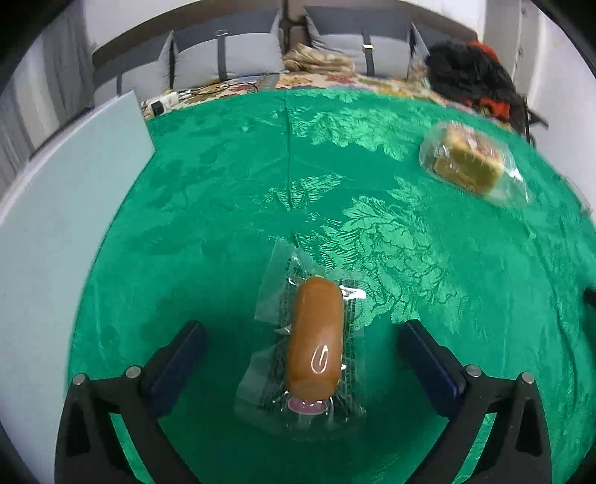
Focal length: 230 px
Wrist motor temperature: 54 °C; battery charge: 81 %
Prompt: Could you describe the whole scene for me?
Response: A gripper with two dark fingers is positioned around a shiny brown, sausage-shaped item in clear packaging, lying on a green floral-patterned cloth. Another wrapped item, yellowish and bread-like, sits farther back on the right. Behind them are grey cushions against a brown headboard-like backrest, along with a dark bundle of fabric.

Prompt: Let me know the depth of point (297, 414). Answer in inches.
Response: 3.5 inches

Prompt: camera to the wrapped bread loaf at (470, 162) distance pls
Answer in inches.
Response: 6.3 inches

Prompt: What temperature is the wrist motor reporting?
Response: The wrist motor is reporting 54 °C.

Prompt: Along the viewing direction, how far away is point (365, 435)? Answer in inches.
Response: 3.2 inches

Prompt: How far does the green cloth at (373, 209) lie from the point of view of this shot? Answer in inches.
Response: 6.5 inches

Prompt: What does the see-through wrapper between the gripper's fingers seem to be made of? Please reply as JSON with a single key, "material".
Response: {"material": "clear plastic"}

